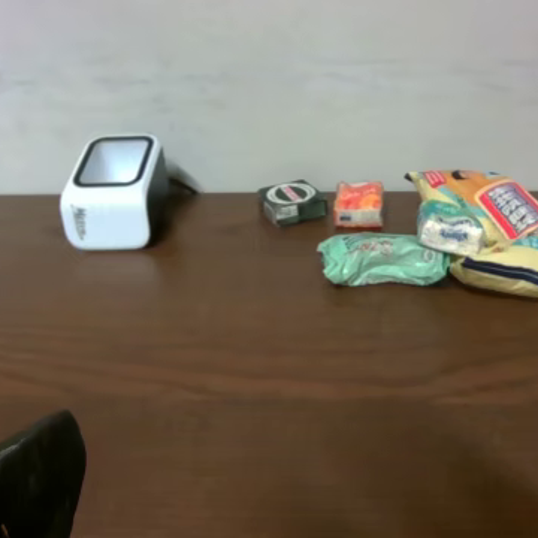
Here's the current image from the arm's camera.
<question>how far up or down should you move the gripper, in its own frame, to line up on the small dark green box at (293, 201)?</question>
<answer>Down 8.0 cm</answer>
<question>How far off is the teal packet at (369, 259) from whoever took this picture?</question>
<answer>41.4 cm</answer>
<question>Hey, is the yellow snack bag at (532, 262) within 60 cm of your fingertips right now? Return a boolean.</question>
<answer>True</answer>
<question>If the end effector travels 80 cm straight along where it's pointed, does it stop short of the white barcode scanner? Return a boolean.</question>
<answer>False</answer>
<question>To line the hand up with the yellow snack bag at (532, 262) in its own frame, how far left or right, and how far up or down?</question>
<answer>Right 16.6 cm, then down 8.2 cm</answer>
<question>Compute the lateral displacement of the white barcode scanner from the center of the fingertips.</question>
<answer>Left 19.9 cm</answer>
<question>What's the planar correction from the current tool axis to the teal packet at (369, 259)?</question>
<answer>Right 4.3 cm, then down 9.5 cm</answer>
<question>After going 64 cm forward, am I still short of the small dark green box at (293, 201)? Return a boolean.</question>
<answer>False</answer>
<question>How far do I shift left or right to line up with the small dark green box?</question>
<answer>Left 2.8 cm</answer>
